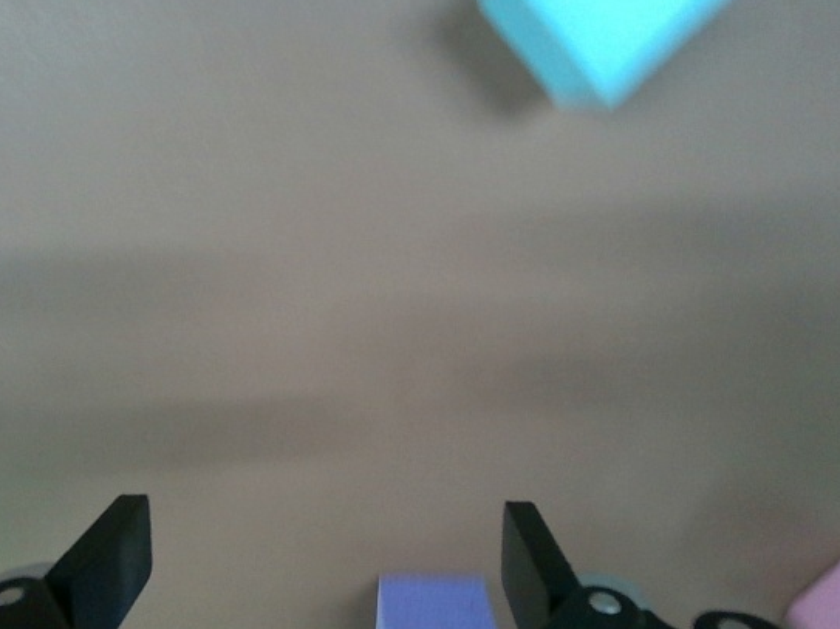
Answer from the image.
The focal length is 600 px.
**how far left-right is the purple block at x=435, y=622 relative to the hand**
Right 0.048 metres

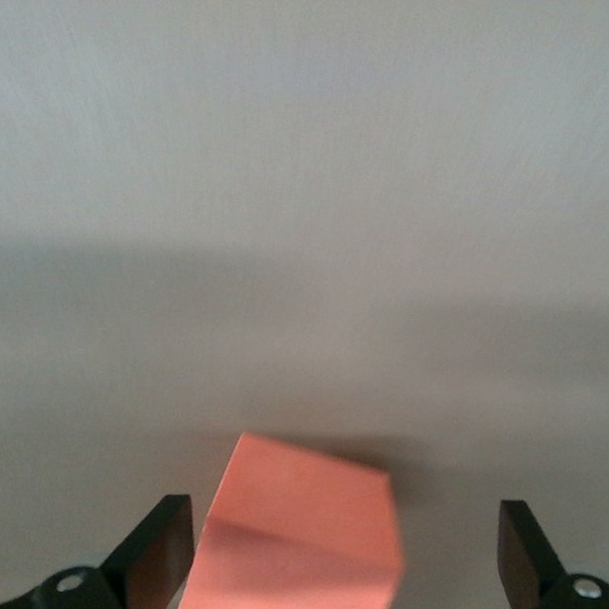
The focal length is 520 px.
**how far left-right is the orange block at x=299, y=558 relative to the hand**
Left 0.014 metres

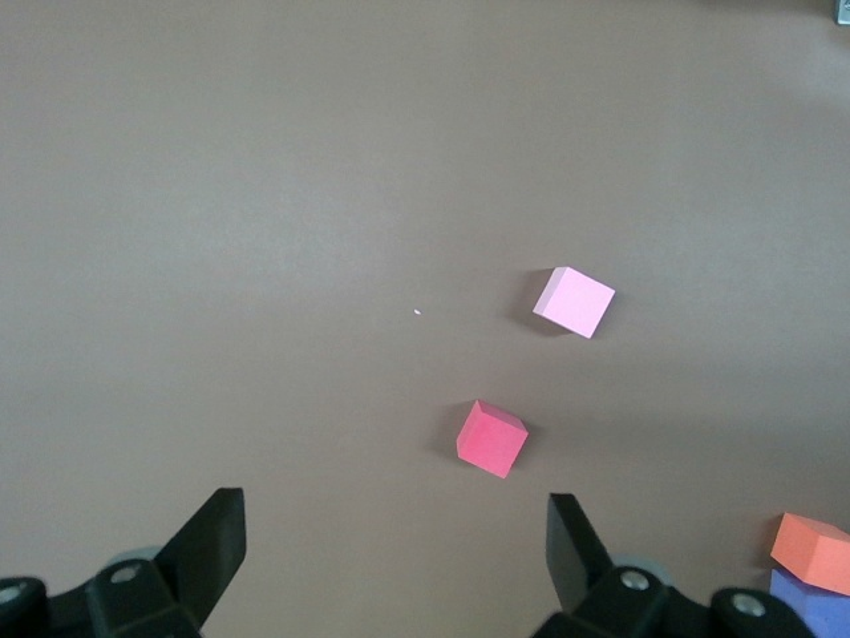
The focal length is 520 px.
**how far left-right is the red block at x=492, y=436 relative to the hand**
Right 0.081 metres

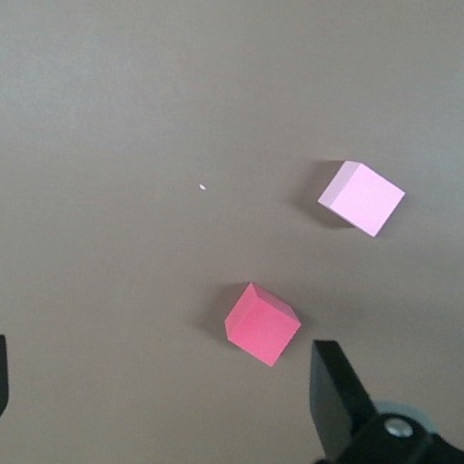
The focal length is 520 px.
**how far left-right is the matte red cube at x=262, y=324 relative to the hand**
Right 0.088 metres

